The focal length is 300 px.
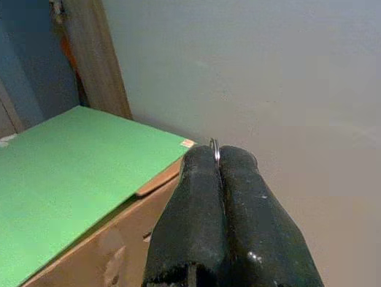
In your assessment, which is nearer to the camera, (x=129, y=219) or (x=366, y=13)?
(x=366, y=13)

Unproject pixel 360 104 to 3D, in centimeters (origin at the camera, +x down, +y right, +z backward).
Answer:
(-5.3, 23.4, -40.7)

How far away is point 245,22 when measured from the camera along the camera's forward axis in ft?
1.478

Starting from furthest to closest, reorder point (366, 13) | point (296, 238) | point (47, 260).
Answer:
point (47, 260) > point (366, 13) > point (296, 238)

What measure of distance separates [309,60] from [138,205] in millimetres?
351

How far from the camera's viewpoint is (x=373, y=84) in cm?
38.4

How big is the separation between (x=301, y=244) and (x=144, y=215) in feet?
1.565

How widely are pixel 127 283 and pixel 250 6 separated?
19.61 inches

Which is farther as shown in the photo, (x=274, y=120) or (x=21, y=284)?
(x=274, y=120)

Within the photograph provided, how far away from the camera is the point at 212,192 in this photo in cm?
6.9

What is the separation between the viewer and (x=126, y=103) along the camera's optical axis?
0.784 meters

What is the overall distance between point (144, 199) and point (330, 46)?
37.0 cm

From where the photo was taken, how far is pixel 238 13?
450 mm

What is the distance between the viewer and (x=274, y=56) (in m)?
0.449

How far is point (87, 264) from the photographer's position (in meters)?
0.458

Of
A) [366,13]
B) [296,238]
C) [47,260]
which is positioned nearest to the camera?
[296,238]

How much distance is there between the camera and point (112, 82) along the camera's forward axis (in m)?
0.803

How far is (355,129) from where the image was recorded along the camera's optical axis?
429 millimetres

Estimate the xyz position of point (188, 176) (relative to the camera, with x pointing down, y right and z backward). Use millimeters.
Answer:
(8, -1, -76)

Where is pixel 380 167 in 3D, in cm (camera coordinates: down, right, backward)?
(3.5, 27.9, -43.4)

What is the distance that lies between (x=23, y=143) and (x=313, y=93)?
0.702m

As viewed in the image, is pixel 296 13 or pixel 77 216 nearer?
pixel 296 13

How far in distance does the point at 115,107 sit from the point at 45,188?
0.357 meters
